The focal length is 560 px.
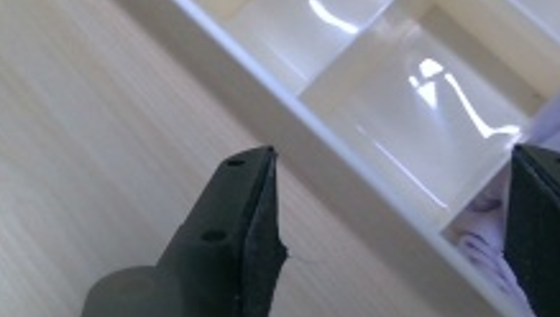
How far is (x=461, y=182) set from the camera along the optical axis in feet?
0.649

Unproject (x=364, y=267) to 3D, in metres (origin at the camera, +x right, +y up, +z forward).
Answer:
(0.031, -0.040, 0.202)

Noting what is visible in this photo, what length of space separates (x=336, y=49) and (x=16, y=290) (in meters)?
0.160

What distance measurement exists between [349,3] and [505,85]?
67mm

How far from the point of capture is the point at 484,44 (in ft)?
0.656

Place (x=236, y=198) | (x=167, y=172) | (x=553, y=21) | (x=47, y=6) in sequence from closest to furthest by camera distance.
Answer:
(x=236, y=198), (x=553, y=21), (x=167, y=172), (x=47, y=6)

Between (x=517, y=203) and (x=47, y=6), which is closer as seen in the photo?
(x=517, y=203)

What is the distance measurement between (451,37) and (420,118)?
0.109ft

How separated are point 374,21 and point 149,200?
116 millimetres

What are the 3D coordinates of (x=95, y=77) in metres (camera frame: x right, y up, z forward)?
(-0.075, 0.033, 0.238)

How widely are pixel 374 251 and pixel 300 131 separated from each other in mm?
53

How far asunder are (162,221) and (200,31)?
0.077 meters

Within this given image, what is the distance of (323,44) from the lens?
0.214 meters

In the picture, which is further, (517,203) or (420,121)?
(420,121)

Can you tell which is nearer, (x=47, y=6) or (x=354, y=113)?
(x=354, y=113)

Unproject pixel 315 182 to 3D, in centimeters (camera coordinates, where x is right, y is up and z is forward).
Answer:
(1.4, -0.9, 21.0)

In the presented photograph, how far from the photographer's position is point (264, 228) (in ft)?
0.281

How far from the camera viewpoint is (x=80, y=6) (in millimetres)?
243

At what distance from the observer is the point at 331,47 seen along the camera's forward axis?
8.40 inches

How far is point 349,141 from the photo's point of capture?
0.685 feet

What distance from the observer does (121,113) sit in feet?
0.765

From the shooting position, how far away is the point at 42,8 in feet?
0.812

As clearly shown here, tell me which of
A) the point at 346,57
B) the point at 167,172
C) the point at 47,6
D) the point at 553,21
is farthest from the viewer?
the point at 47,6
